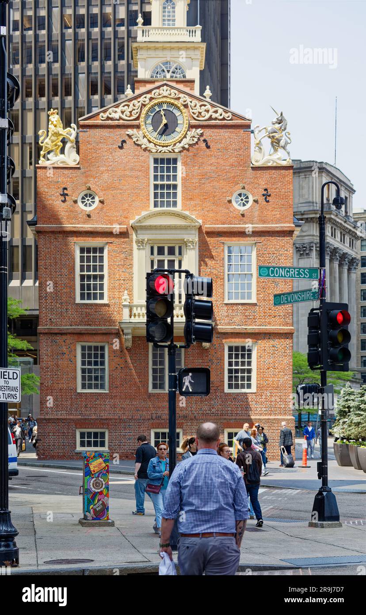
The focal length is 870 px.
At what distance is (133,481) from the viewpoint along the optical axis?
2939cm

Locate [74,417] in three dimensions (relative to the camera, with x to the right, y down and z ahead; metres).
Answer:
(-4.60, 4.67, 36.94)

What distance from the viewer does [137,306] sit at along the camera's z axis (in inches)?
1431

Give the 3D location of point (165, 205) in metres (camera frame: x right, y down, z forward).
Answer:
(-0.75, -4.39, 37.28)

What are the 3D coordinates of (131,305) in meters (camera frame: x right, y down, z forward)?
(-2.16, -0.06, 36.34)

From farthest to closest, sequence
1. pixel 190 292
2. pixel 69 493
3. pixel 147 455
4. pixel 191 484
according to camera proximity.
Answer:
1. pixel 69 493
2. pixel 147 455
3. pixel 190 292
4. pixel 191 484

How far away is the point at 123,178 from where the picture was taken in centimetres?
3731

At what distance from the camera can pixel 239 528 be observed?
7.96 metres

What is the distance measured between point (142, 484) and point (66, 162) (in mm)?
21209

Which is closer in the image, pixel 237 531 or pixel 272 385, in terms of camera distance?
pixel 237 531

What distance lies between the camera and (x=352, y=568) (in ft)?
42.2

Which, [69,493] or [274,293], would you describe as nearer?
[69,493]

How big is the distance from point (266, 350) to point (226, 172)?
7.81 meters

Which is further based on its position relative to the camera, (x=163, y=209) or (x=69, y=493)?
(x=163, y=209)

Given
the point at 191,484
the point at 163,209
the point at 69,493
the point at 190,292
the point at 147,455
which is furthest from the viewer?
the point at 163,209

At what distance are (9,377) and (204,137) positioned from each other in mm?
26294

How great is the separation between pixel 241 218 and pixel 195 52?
1172cm

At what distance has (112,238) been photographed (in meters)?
37.2

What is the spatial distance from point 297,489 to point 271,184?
50.0ft

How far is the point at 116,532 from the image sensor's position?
54.3 ft

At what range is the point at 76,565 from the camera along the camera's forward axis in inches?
491

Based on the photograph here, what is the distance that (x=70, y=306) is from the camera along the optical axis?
121 feet

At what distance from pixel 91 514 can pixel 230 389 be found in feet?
66.4
